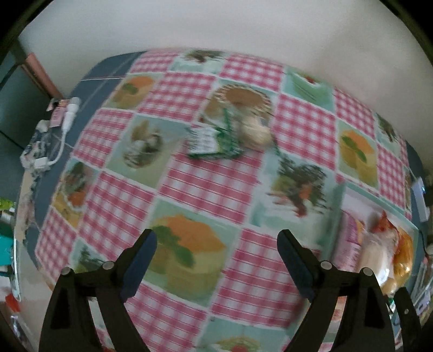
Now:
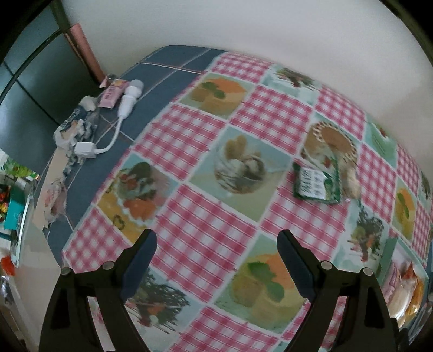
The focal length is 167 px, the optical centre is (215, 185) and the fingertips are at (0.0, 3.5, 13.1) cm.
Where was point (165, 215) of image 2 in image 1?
[91, 199]
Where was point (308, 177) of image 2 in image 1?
[196, 136]
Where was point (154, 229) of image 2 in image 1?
[86, 212]
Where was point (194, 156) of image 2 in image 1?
[110, 147]
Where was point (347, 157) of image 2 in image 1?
[258, 110]
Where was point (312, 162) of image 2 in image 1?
[211, 123]
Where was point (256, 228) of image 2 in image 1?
[154, 194]
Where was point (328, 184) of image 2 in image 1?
[221, 137]
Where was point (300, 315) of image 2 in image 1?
[224, 285]
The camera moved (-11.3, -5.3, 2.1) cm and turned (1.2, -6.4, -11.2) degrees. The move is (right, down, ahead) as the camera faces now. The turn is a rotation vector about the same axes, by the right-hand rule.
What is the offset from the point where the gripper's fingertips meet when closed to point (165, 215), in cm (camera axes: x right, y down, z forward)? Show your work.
Same point in image 1: (91, 199)
Lens distortion: too large to triangulate
Estimated depth ≈ 22.4 cm
Right of the camera ≈ -7.0 cm
Down from the camera ≈ 4.2 cm
From the fingertips = (right, down, depth) - fingertips = (-7.0, 4.2, 22.4) - (0.0, 3.5, 13.1) = (-7.0, 0.7, 9.3) cm
Between the fingers? no
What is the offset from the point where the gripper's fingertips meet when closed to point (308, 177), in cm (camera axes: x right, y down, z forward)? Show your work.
Same point in image 1: (196, 136)
Lens distortion: too large to triangulate
Estimated depth ≈ 19.9 cm
Right of the camera ≈ 12.5 cm
Down from the camera ≈ -1.1 cm
From the fingertips = (right, down, depth) - fingertips = (12.5, -1.1, 19.9) - (0.0, 3.5, 13.1) = (12.5, -4.6, 6.8) cm
Between the fingers? no
